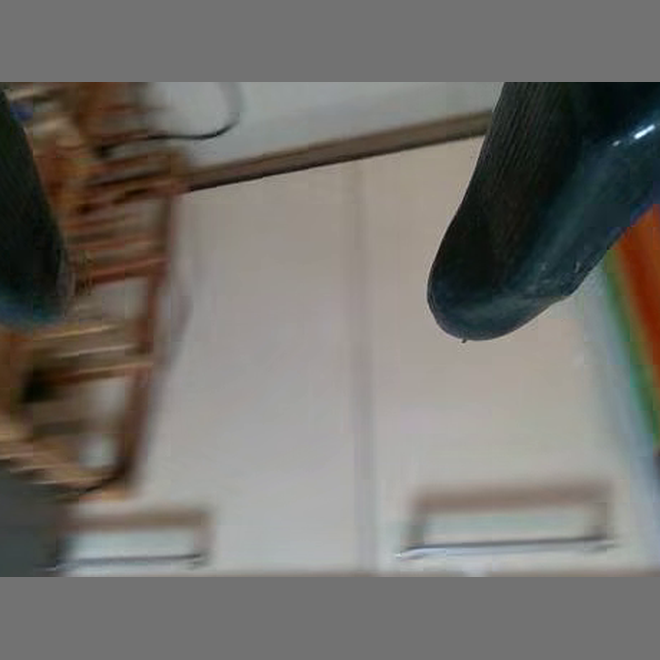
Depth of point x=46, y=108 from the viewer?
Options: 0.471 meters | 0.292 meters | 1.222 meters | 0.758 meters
0.758 meters

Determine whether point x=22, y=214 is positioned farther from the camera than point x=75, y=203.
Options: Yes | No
No

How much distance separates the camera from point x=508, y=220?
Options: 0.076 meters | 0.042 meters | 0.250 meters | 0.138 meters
0.076 meters

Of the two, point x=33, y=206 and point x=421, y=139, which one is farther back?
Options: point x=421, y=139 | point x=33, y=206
point x=421, y=139

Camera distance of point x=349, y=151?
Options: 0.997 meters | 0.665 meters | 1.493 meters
0.997 meters

